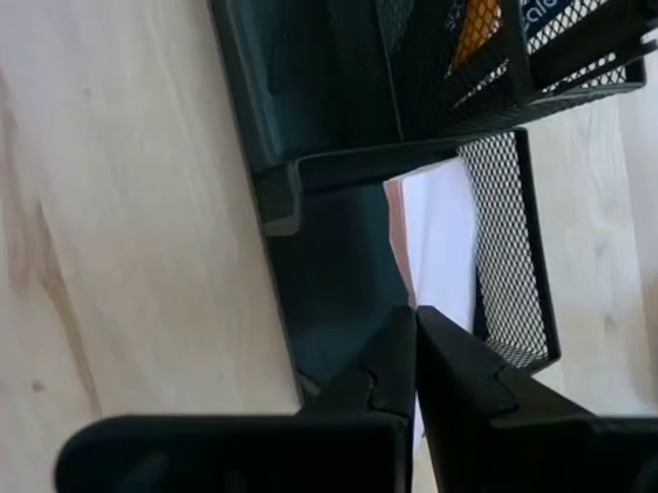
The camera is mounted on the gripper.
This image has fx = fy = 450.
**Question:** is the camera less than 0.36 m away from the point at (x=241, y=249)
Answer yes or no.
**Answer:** yes

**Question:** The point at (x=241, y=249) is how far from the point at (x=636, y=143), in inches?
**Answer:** 11.1 in

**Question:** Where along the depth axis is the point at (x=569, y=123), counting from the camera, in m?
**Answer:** 0.261 m

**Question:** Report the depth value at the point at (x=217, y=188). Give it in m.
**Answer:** 0.175 m

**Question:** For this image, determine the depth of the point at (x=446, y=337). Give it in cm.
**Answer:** 8.2 cm

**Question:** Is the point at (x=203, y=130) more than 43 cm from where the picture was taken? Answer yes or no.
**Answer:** no

